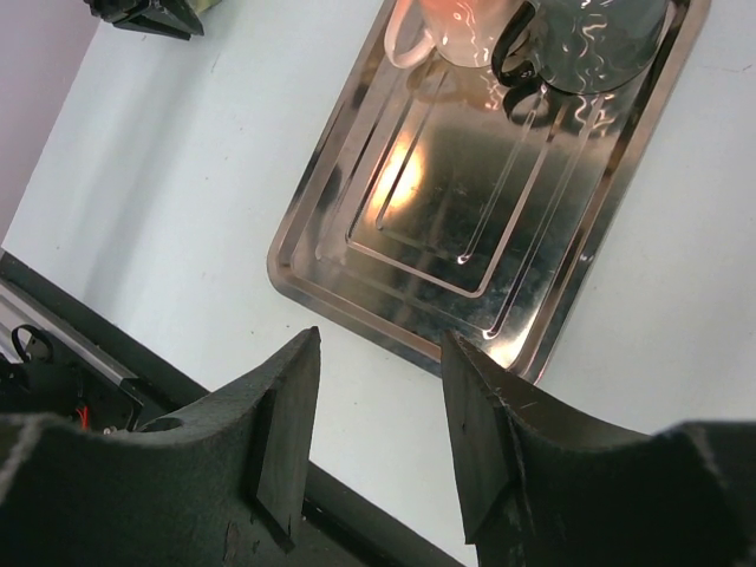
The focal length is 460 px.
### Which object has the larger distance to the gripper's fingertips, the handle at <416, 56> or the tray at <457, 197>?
The handle

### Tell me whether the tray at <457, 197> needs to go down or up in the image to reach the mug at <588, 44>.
Up

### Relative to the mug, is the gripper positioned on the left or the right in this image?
Left

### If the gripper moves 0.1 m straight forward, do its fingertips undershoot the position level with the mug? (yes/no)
Yes

